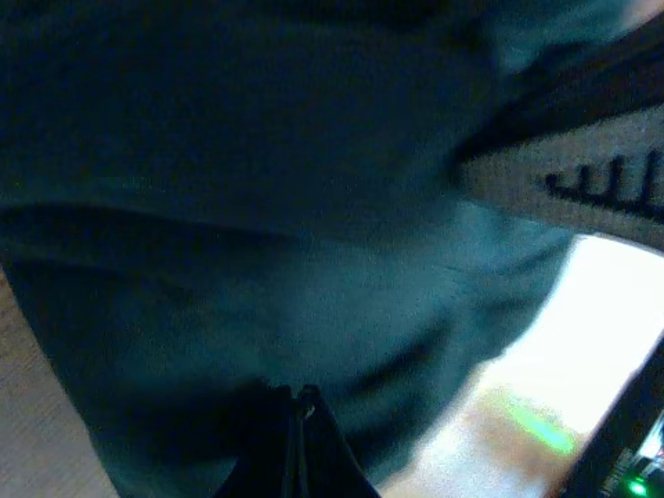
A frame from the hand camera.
* **point (x=116, y=151) range from camera:** 7.9 centimeters
* **point (x=60, y=361) range from camera:** 9.2 centimeters
* **point (x=36, y=154) range from camera:** 7.4 centimeters
* **point (x=39, y=417) range from camera:** 10.0 centimeters
* **point (x=407, y=80) range from camera:** 9.6 centimeters
